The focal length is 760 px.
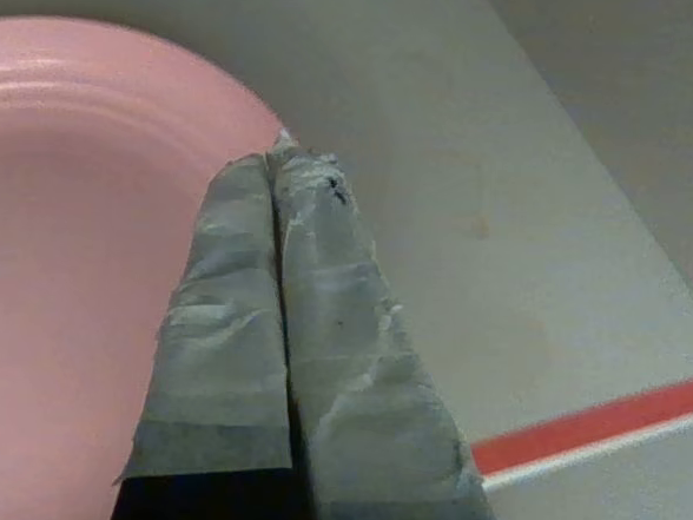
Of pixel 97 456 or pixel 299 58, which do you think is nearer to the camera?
pixel 97 456

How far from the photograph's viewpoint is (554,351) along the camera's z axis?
0.787ft

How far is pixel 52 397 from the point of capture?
20.6 cm

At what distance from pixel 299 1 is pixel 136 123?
100mm

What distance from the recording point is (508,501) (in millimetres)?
225

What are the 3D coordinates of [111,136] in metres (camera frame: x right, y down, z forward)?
(-0.079, -0.041, 0.244)

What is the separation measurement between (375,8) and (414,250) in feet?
0.373

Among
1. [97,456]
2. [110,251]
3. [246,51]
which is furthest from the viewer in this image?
[246,51]

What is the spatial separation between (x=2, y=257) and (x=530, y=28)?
8.10 inches

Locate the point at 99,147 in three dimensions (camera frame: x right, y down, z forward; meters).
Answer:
(-0.083, -0.037, 0.244)

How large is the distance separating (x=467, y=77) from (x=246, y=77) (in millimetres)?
82

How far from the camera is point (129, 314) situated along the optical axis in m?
0.221

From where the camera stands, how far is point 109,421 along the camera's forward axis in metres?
0.204

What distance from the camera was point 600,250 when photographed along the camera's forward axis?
257 millimetres

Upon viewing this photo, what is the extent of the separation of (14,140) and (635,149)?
8.02 inches

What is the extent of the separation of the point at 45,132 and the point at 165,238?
0.060 metres

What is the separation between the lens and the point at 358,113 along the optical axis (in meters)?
0.277

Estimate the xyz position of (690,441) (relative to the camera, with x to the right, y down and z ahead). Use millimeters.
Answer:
(96, 51, 239)

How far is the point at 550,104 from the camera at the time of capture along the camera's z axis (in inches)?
11.30

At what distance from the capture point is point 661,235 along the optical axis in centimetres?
25.6

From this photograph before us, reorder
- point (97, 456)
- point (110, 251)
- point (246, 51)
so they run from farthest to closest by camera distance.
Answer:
point (246, 51), point (110, 251), point (97, 456)

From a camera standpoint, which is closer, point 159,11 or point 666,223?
point 666,223

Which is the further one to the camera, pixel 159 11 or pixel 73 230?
pixel 159 11
